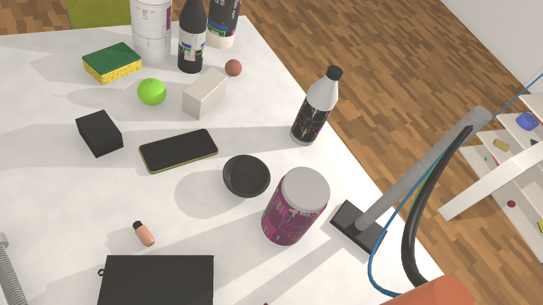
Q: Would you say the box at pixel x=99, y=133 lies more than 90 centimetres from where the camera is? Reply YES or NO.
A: NO
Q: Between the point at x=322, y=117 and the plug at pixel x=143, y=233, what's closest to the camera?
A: the plug at pixel x=143, y=233
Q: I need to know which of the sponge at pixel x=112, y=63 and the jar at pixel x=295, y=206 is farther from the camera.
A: the sponge
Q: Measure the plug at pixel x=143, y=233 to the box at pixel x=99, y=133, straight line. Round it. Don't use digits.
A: twenty-one centimetres
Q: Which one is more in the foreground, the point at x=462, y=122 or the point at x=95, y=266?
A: the point at x=462, y=122
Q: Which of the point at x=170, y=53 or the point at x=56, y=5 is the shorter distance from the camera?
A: the point at x=170, y=53
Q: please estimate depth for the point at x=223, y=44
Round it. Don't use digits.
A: ninety centimetres
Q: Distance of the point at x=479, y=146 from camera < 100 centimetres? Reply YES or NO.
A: NO
